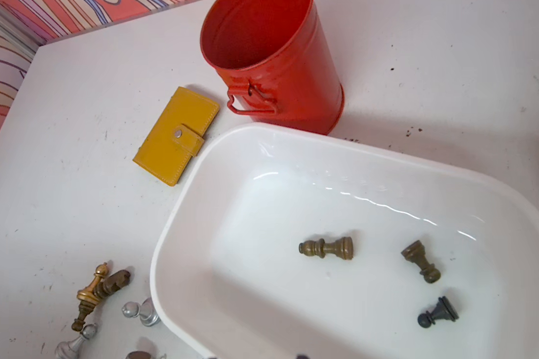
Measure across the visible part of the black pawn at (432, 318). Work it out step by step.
Actual span ≈ 2.4 cm
Edges: (422, 326), (452, 306)
Span in the image = √((452 - 422)² + (326 - 306)²) = 36 px
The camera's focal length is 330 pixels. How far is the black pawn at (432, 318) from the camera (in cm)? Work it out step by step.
Depth = focal length × actual span / span in the image = 330 × 2.4 / 36 = 22.0 cm
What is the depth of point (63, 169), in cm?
49.2
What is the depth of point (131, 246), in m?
0.379
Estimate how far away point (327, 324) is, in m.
0.259
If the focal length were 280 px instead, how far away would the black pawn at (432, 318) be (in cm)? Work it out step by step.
Depth = focal length × actual span / span in the image = 280 × 2.4 / 36 = 18.7 cm
